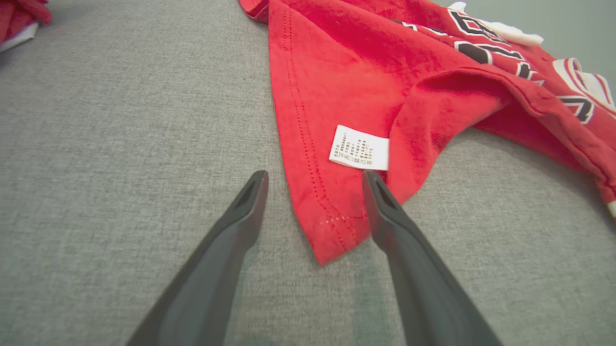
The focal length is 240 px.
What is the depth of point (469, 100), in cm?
15.2
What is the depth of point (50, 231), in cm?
8.6
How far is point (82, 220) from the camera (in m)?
0.090
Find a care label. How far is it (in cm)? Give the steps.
Pixel: (360, 147)
Edges: (333, 142), (388, 158)
Span in the image = sqrt((388 - 333)^2 + (158 - 142)^2) = 57 px
Real span ≈ 3.1 cm
Distance from the camera = focal length * real span / span in the image = 240 * 3.1 / 57 = 13.1 cm
